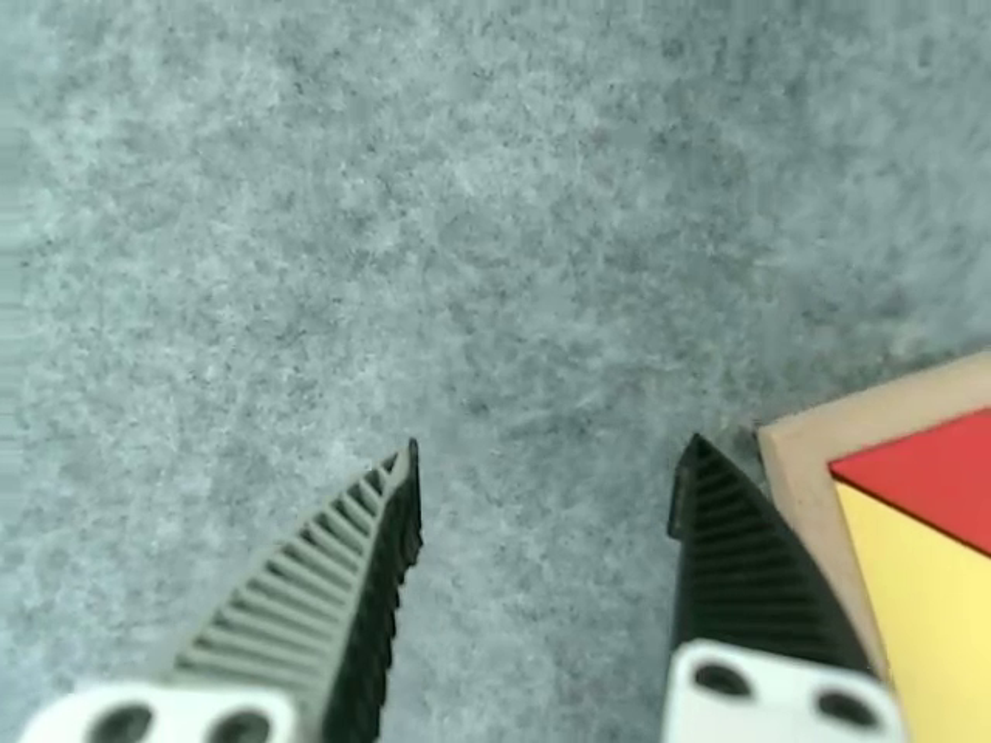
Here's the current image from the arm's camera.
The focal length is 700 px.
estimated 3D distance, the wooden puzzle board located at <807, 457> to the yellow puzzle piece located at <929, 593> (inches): 1.6
